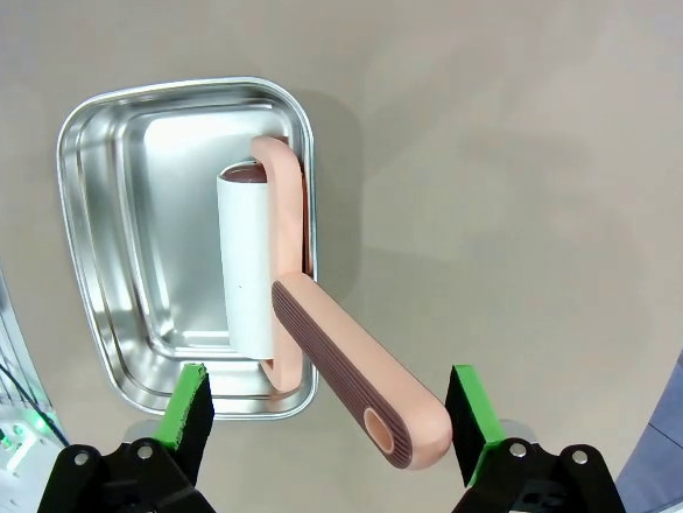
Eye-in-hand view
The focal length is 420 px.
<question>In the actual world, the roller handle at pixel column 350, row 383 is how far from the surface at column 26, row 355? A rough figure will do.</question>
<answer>537 mm</answer>
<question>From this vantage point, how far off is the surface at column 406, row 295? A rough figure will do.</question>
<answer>269 mm</answer>
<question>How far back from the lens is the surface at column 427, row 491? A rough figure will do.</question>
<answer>349 mm</answer>
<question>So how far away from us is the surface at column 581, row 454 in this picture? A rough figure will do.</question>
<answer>85 mm</answer>
